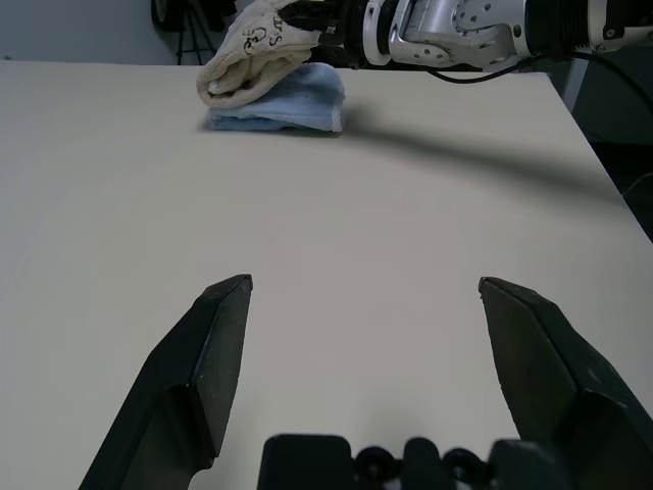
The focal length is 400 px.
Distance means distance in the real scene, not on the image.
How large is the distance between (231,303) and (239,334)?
1.1 cm

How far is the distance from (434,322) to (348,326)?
0.172 ft

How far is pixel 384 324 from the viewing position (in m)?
0.245

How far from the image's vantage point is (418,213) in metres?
0.348

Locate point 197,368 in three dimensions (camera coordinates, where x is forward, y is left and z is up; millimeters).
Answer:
(78, 25, -23)

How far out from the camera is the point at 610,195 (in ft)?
1.192

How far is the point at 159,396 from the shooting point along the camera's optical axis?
0.236 feet

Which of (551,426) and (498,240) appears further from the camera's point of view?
(498,240)

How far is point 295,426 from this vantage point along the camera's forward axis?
192mm

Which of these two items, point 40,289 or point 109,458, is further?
point 40,289

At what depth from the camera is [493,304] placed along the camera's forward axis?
108mm

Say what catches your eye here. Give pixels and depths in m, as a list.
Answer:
- blue cloth [281, 102]: 0.507 m
- towel [249, 50]: 0.448 m

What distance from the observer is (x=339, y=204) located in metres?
0.362

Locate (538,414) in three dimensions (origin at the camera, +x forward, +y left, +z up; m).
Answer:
(0.083, -0.044, -0.035)

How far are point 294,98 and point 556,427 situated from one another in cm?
49.8

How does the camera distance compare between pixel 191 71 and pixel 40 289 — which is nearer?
pixel 40 289

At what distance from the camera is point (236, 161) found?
44.9 centimetres

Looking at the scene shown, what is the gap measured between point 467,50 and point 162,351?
36.9 centimetres
